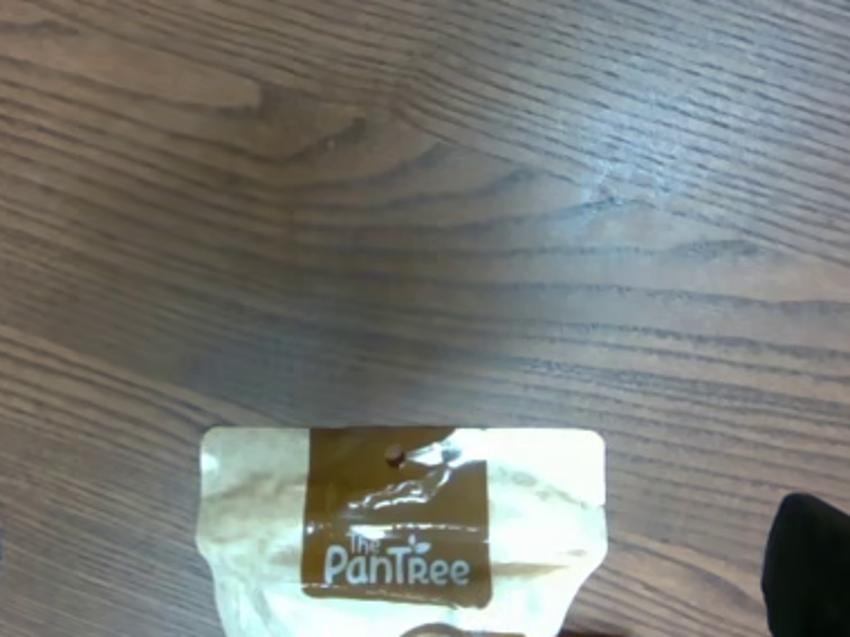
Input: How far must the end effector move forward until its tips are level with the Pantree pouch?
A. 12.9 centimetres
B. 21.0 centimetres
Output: A.
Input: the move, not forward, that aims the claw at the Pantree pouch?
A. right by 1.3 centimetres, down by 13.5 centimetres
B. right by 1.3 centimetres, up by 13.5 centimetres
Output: A.
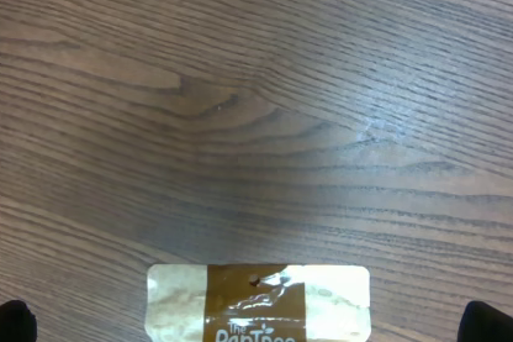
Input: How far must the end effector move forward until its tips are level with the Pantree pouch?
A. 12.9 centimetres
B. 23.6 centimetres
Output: A.
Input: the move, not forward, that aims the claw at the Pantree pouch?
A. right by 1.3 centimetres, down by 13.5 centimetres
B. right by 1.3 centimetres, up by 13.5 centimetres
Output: A.
